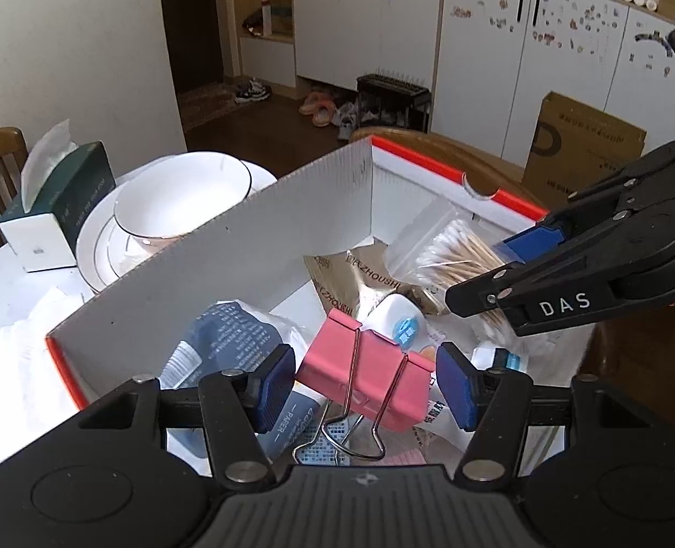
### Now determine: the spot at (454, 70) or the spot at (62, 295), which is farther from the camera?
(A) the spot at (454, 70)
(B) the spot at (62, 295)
A

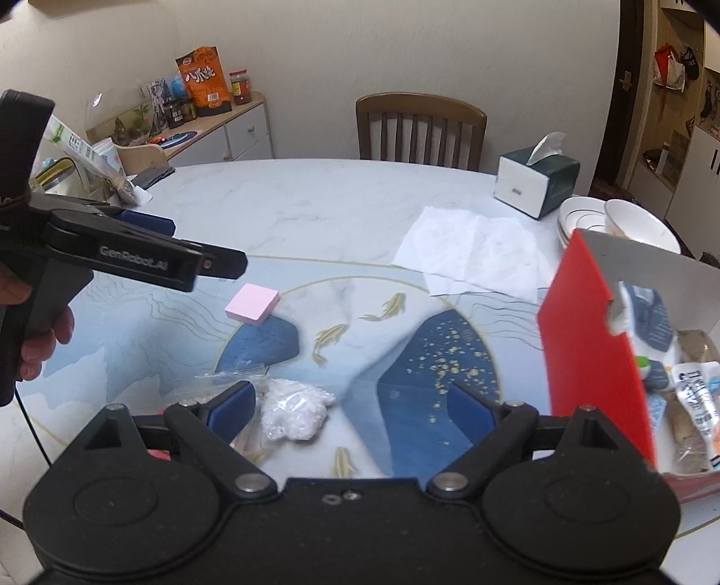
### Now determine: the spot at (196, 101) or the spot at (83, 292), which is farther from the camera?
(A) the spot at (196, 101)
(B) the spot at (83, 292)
A

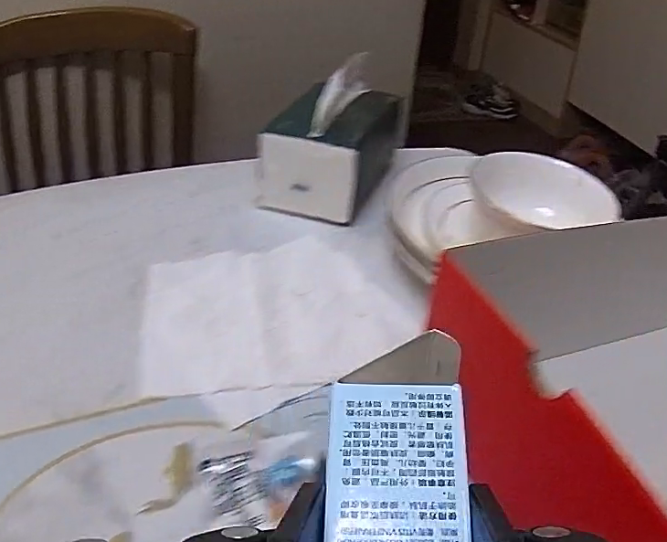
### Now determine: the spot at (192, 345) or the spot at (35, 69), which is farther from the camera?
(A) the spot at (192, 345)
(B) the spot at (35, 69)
B

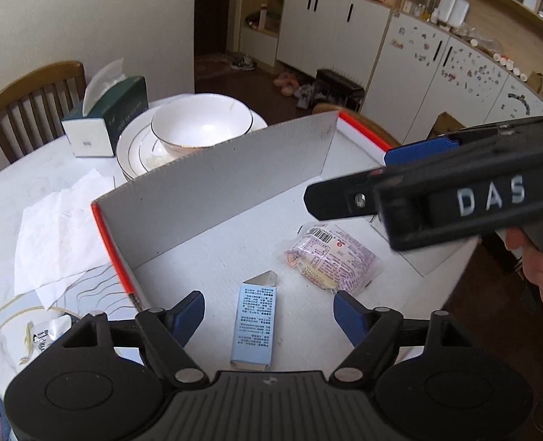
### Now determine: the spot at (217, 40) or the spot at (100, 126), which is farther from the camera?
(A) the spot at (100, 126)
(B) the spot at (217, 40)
B

